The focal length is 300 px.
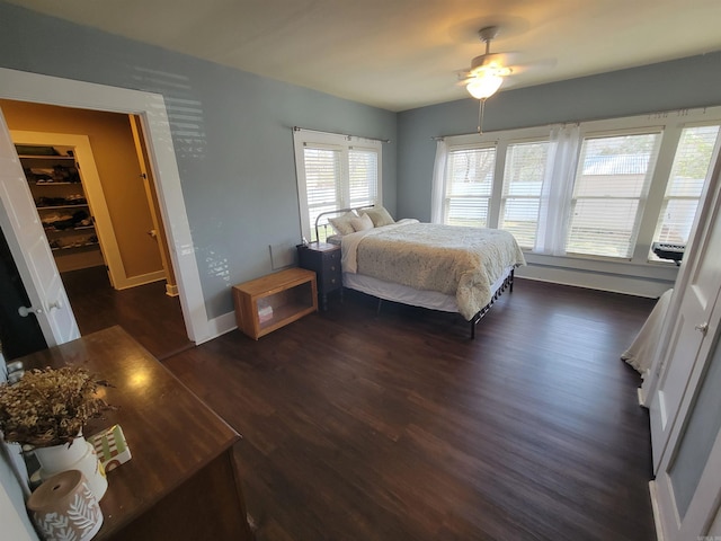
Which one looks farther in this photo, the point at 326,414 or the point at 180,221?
the point at 180,221

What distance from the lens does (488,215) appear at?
4559 millimetres

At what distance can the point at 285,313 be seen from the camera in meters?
3.37

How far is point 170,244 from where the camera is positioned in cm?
264

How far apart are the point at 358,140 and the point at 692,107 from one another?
3.65 m

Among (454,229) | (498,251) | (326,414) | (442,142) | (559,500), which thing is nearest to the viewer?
(559,500)

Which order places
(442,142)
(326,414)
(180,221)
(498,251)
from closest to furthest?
(326,414), (180,221), (498,251), (442,142)

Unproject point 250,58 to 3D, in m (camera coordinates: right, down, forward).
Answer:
(-0.95, -1.84, 2.62)

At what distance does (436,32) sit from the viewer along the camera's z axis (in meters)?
2.24

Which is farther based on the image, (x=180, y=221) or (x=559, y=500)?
(x=180, y=221)

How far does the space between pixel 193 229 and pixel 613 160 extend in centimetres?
468

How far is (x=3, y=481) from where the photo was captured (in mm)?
606

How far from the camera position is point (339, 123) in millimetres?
4043

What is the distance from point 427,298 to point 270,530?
225cm

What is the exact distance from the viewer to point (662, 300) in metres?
2.24

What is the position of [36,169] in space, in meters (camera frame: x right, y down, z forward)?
(-4.71, -1.47, 4.38)

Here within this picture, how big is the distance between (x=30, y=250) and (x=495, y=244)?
3.61m

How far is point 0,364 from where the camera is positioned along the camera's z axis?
1106mm

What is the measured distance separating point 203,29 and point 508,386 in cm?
335

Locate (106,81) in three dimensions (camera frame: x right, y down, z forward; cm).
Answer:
(-180, -133, 213)

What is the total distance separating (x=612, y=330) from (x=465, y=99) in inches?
136

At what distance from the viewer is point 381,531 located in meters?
1.33

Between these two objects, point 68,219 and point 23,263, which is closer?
point 23,263
